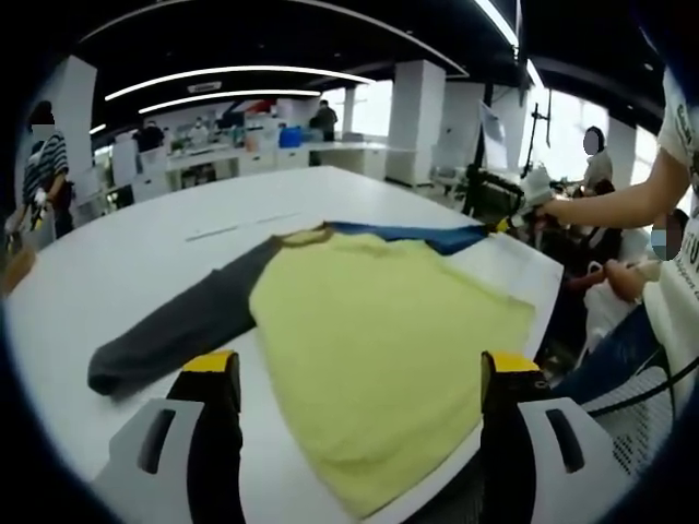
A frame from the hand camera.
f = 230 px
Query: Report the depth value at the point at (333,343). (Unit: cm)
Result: 24.2 cm
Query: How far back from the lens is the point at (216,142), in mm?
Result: 4232 mm
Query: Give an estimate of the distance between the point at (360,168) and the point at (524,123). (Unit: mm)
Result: 3288 mm
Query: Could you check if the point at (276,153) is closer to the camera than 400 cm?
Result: Yes
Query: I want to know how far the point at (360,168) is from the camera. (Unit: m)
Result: 3.006 m
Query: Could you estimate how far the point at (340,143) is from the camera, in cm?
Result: 323.0 cm
